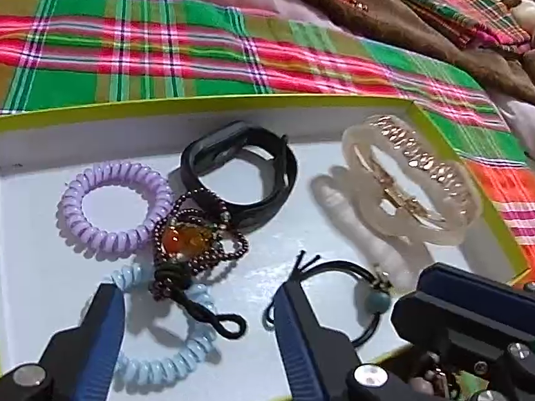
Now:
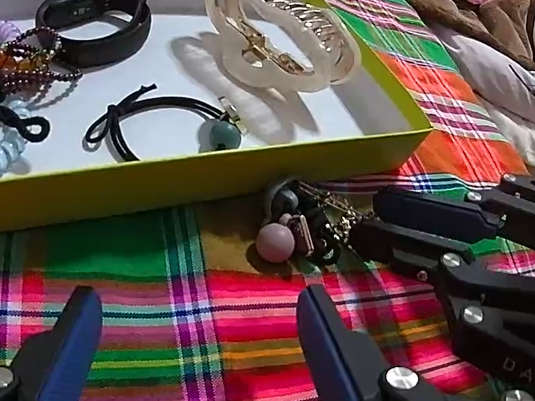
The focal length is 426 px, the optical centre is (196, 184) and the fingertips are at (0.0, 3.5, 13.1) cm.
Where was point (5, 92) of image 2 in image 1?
[189, 281]
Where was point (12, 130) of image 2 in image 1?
[205, 324]
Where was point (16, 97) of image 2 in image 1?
[193, 277]
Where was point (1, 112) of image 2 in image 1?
[193, 308]
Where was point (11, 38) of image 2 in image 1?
[165, 196]
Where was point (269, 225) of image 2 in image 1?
[415, 380]
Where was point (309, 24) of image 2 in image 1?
[448, 188]
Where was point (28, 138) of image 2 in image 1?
[224, 334]
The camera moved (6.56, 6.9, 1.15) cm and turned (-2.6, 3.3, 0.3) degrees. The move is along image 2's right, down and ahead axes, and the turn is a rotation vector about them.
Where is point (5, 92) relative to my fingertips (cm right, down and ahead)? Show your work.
Same point in image 1: (189, 281)
Lens distortion: large, but it mostly cancels out here
With the camera's turn undone = (189, 281) rotated by (2.6, -3.3, -0.3) degrees = (165, 261)
Disparity in y = 261 − 92 = 169 px
Pixels from centre = 261 − 184 = 77 px
Depth = (focal length × move down − pixels from centre × move ahead) / disparity = (426 × 6.9 − 77 × 1.15) / 169 = (2939.4 − 88.55) / 169 = 2850.85 / 169 = 16.9 cm
Right of the camera ≈ -8.3 cm
Down from the camera ≈ -4.0 cm
Offset = (right, down, depth) − fingertips = (-8.3, -4.0, 16.9) − (0.0, 3.5, 13.1) = (-8.3, -7.5, 3.8) cm
Would closing now pinch that exact spot? no
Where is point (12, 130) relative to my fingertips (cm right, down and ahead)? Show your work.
Same point in image 1: (205, 324)
Lens distortion: large, but it mostly cancels out here
With the camera's turn undone = (205, 324) rotated by (2.6, -3.3, -0.3) degrees = (181, 303)
Disparity in y = 303 − 130 = 173 px
Pixels from centre = 303 − 184 = 119 px
Depth = (focal length × move down − pixels from centre × move ahead) / disparity = (426 × 6.9 − 119 × 1.15) / 173 = (2939.4 − 136.85) / 173 = 2802.55 / 173 = 16.2 cm
Right of the camera ≈ -7.6 cm
Down from the camera ≈ -2.2 cm
Offset = (right, down, depth) − fingertips = (-7.6, -2.2, 16.2) − (0.0, 3.5, 13.1) = (-7.6, -5.7, 3.1) cm
Would closing now pinch that exact spot? no
